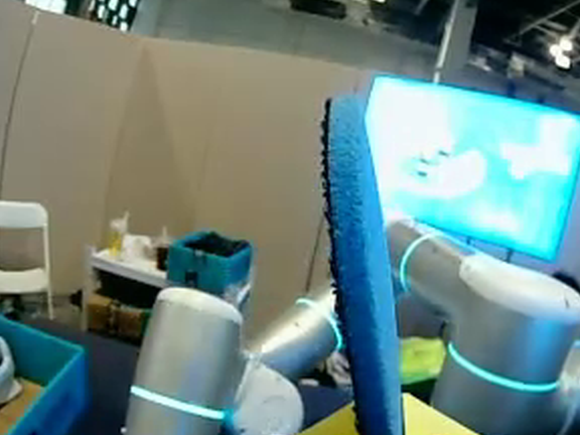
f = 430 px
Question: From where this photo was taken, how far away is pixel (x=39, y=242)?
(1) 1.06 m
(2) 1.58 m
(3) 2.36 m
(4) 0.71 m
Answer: 3

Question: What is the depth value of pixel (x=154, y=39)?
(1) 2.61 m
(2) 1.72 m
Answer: 1

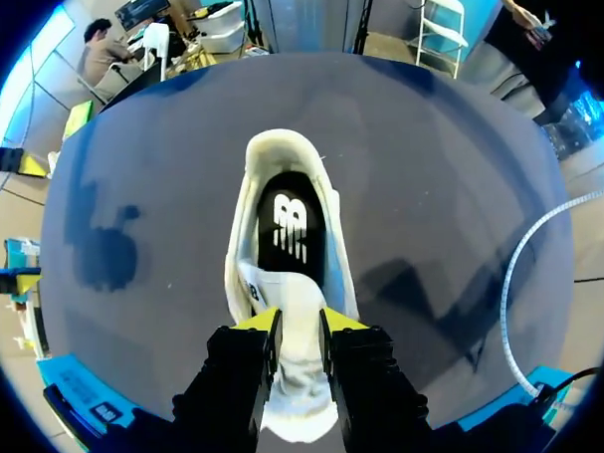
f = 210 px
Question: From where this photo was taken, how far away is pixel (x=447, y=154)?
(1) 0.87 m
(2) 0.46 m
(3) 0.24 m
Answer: 3

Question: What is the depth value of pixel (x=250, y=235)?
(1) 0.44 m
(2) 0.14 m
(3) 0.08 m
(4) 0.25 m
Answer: 2

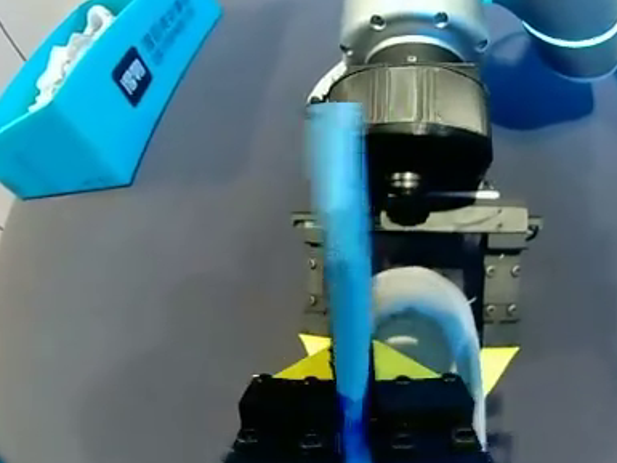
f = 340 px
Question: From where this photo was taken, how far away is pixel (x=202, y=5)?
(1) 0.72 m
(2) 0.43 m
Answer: 2

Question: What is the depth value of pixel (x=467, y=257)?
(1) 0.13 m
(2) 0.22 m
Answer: 2

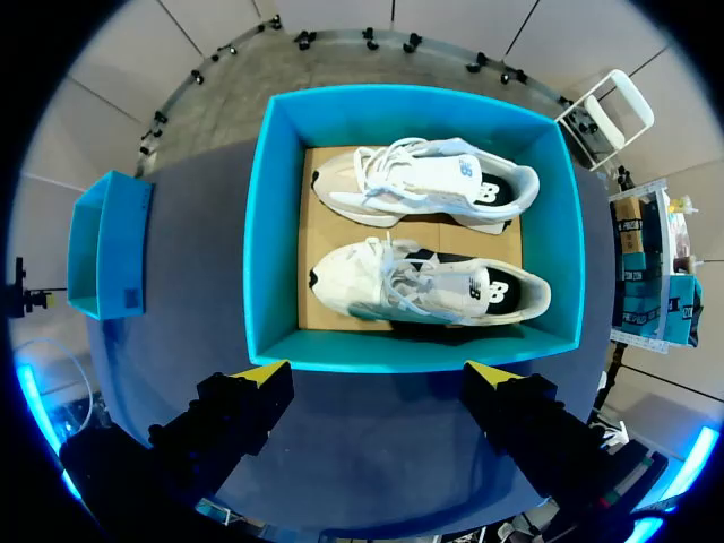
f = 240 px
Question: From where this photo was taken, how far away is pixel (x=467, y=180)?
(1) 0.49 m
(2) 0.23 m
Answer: 2

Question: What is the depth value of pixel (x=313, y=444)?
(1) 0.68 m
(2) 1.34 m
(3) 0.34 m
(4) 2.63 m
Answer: 3

